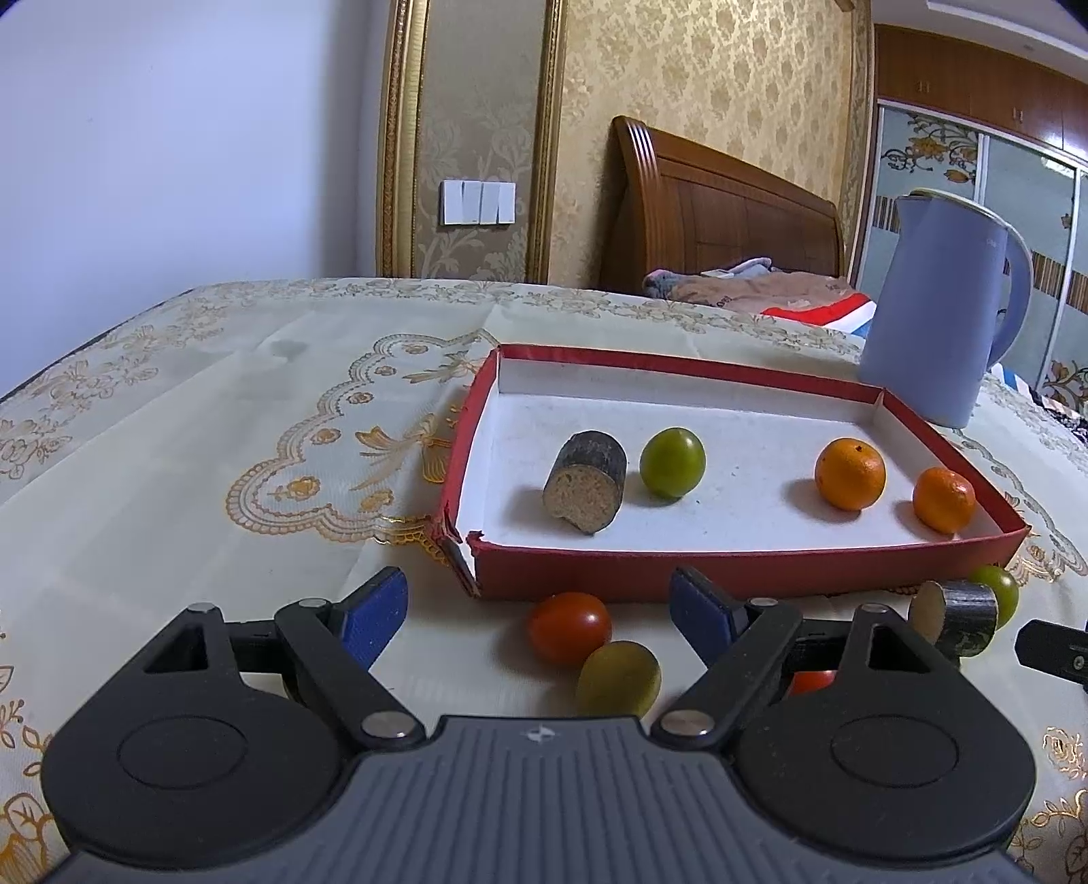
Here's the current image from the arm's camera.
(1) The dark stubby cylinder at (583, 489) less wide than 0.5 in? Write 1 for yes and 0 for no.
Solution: 0
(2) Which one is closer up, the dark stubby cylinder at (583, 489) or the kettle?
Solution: The dark stubby cylinder.
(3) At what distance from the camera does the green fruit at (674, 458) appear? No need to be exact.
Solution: 9 in.
